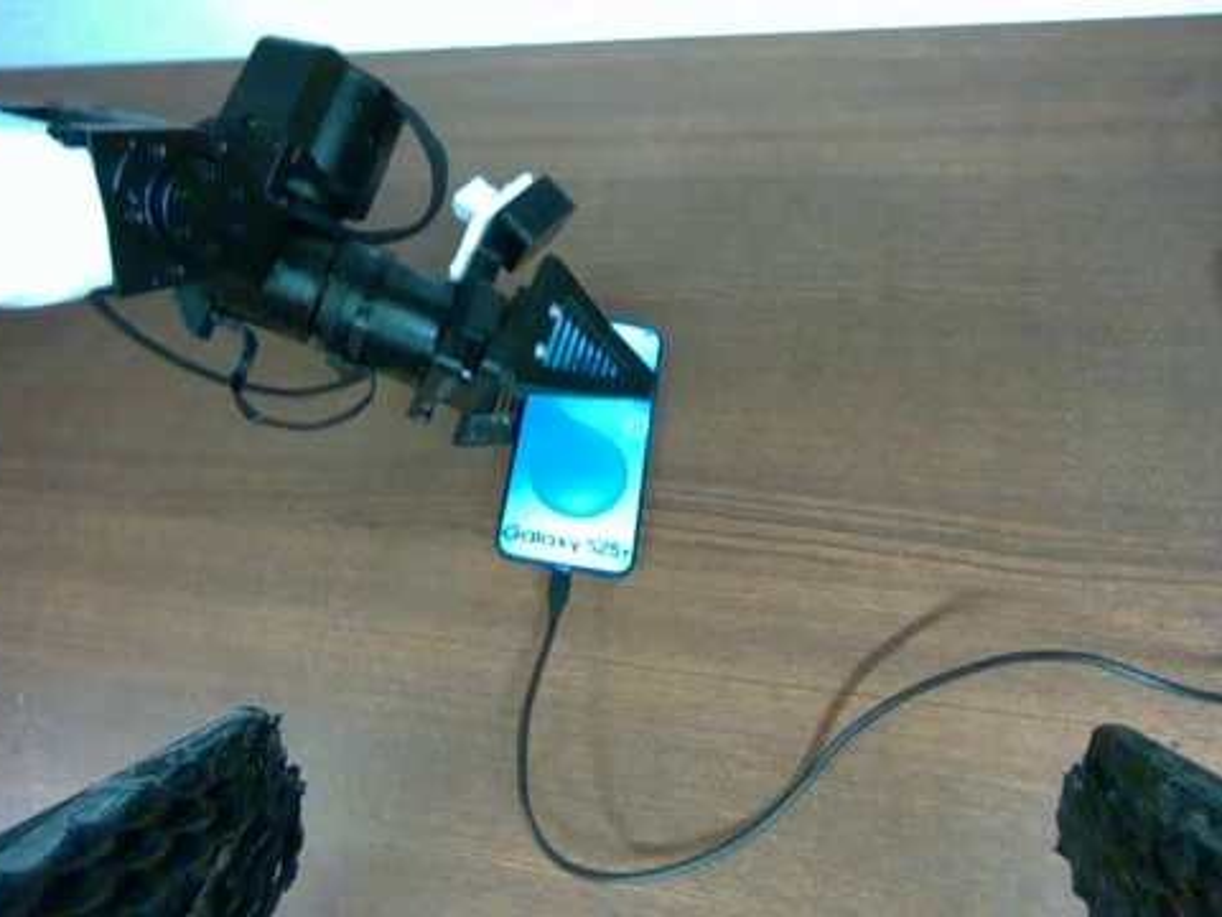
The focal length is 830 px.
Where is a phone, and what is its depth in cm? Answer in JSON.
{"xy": [574, 500], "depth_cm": 46.7}
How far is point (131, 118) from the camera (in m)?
0.299
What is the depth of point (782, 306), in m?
0.522
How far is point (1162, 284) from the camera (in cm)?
48.6
